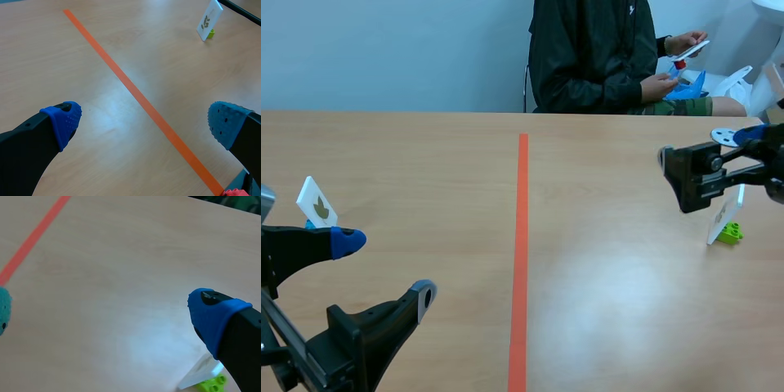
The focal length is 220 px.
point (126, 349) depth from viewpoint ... 30.5 cm
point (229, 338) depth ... 8.7 cm
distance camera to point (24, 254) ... 36.8 cm
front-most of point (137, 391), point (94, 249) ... point (137, 391)
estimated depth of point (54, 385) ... 26.9 cm
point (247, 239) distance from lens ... 45.1 cm
